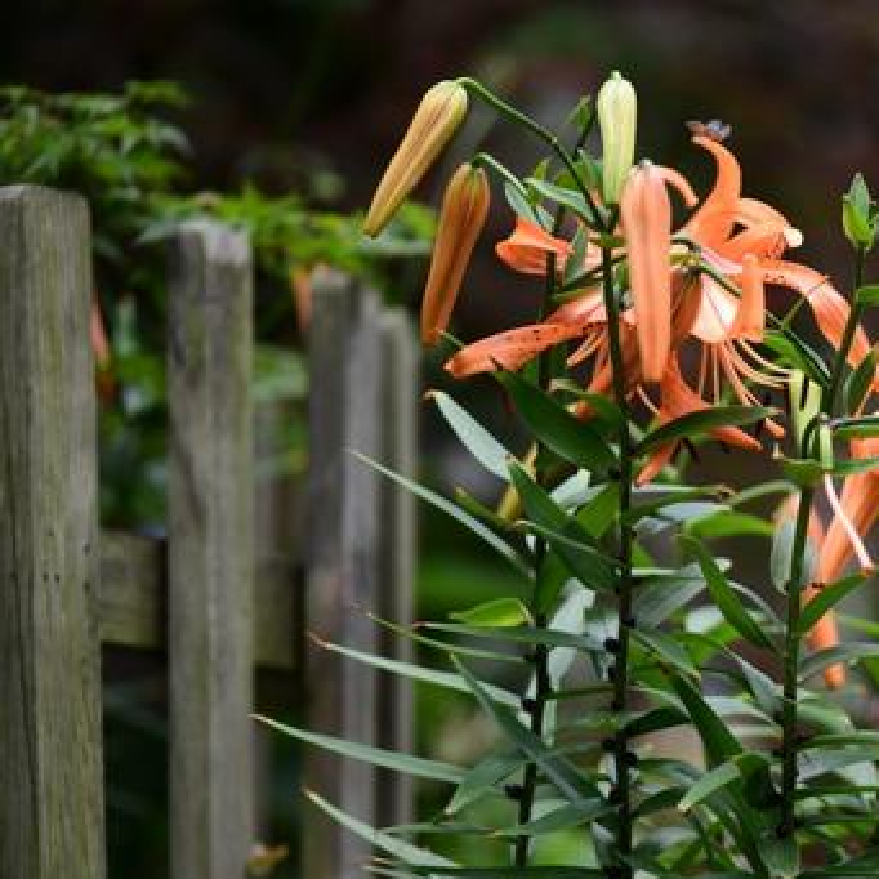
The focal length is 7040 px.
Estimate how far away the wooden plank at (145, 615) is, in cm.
309.9
